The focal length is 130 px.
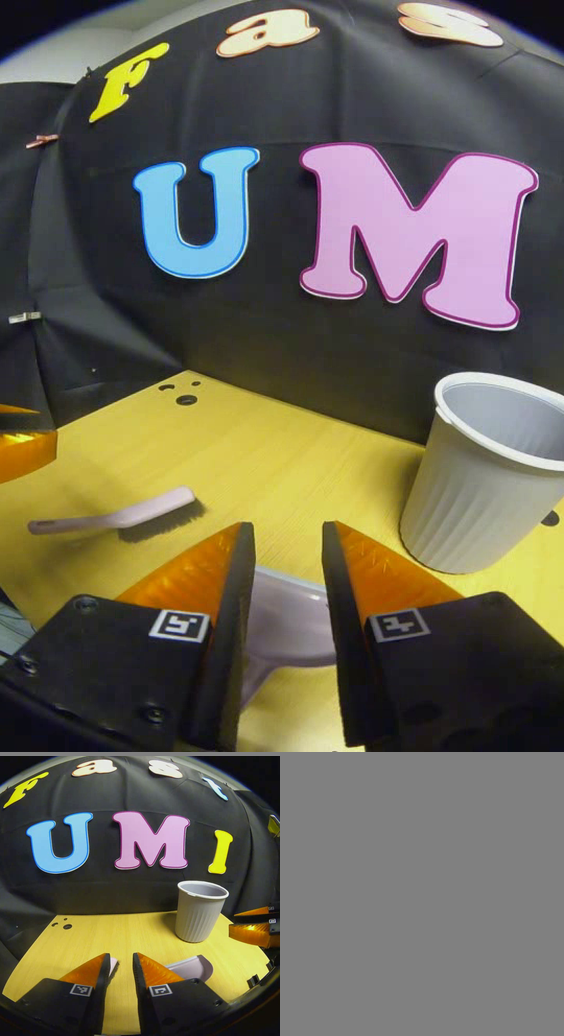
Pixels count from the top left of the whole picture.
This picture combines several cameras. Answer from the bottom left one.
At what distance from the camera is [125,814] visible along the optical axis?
41.7 centimetres

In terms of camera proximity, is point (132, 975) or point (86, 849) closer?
point (132, 975)

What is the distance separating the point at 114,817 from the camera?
16.29 inches

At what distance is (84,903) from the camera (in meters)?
0.633

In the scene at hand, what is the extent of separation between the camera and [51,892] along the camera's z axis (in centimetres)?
54.7

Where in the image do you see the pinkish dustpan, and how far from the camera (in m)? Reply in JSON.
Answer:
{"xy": [194, 966], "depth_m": 0.374}

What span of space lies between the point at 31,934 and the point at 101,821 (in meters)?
0.796

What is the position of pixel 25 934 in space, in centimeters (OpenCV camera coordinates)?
(-69.1, 27.3, 48.3)

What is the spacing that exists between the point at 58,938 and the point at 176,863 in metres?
0.728

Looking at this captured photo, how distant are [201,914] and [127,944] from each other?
13.46 inches

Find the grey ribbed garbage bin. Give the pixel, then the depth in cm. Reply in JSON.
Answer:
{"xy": [199, 912], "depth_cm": 44.1}

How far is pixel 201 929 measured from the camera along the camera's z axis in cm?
47.2

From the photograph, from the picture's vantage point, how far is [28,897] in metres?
0.498

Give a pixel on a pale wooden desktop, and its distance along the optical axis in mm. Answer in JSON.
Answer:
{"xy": [122, 934], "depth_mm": 564}

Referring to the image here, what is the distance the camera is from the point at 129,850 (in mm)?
511

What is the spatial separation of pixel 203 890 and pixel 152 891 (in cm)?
27.1

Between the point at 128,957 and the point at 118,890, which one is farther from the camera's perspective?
the point at 118,890

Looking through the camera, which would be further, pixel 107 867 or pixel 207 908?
pixel 107 867

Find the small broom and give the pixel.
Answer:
[112, 962]

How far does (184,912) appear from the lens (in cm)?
48.8

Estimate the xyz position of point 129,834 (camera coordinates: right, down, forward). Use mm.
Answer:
(-34, -299, 467)
